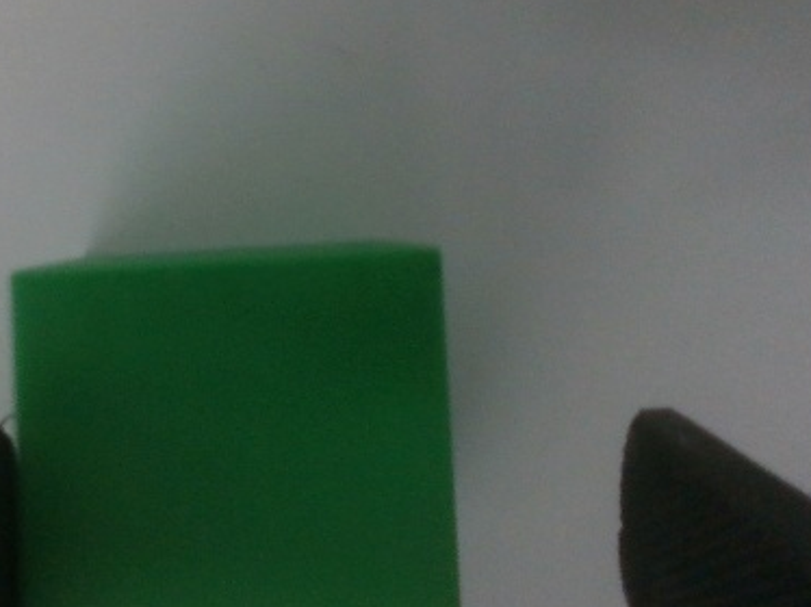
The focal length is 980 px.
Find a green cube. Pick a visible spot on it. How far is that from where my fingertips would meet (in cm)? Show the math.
Where the fingertips would meet: at (320, 497), depth ≈ 11.9 cm
Green cube: at (233, 384), depth ≈ 11.5 cm
Forward = object depth − fingertip depth = 11.5 − 11.9 = -0.4 cm
Right of the fingertips ≈ -1.0 cm
Down from the fingertips ≈ -1.4 cm
Total distance = √(forward² + right² + down²) = √((-0.4)² + (-1.0)² + (-1.4)²) = 1.8 cm
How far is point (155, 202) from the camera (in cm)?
17.5
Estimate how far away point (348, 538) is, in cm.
11.5
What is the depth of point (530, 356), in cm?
17.9
